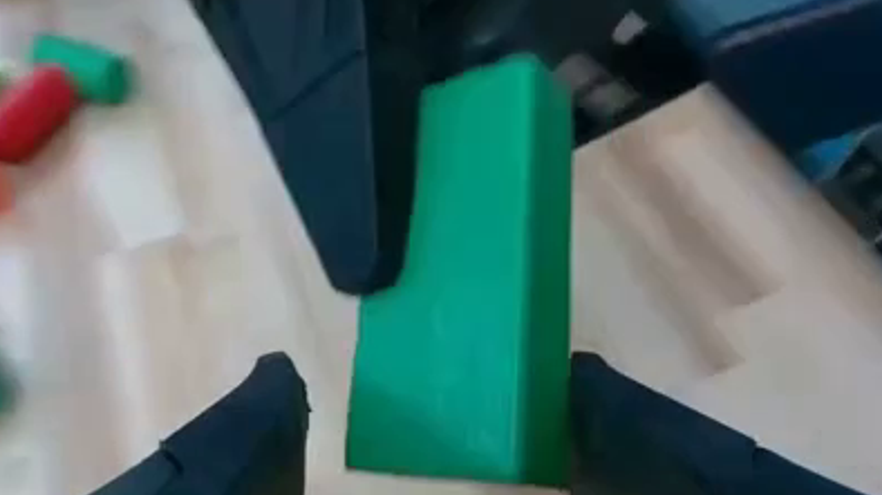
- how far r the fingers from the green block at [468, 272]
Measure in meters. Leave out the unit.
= 0.020
